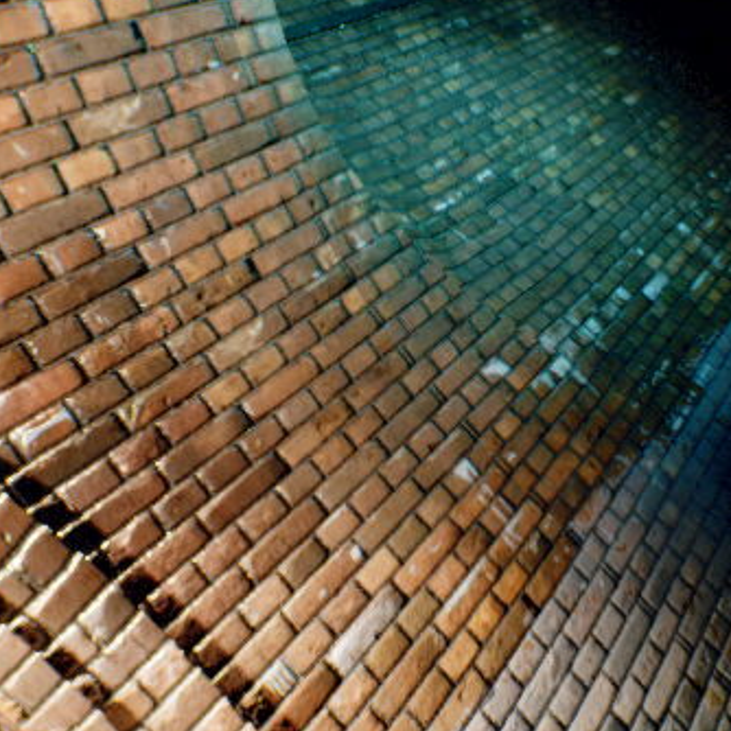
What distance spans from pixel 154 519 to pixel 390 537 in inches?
28.5

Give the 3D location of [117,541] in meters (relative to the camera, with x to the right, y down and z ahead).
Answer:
(-0.64, 0.47, 2.01)

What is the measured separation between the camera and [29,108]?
196 cm

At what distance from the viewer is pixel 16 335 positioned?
1.96m

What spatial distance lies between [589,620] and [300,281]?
1.56 m

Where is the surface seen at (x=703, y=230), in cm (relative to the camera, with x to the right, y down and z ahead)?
(202, -80, 389)

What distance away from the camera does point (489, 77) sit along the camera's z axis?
405 centimetres

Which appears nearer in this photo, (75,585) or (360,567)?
(75,585)

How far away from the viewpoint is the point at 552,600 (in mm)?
2397

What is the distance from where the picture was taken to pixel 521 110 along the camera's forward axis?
397cm

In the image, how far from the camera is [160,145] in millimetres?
2202

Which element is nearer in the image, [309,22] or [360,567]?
[360,567]

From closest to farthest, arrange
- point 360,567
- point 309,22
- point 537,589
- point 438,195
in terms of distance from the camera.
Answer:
point 360,567 < point 537,589 < point 438,195 < point 309,22

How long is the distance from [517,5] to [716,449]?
3.31 meters

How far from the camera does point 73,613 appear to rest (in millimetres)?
1825

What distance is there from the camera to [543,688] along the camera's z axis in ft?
7.33

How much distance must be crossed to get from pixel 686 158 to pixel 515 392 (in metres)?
2.54

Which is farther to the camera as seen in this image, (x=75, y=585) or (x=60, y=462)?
(x=60, y=462)

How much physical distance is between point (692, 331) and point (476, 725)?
2245mm

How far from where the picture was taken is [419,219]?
10.4 feet

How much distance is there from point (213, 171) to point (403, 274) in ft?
2.64

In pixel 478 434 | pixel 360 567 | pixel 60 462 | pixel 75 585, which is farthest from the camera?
pixel 478 434

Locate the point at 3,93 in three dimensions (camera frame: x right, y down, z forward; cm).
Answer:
(-89, -69, 191)
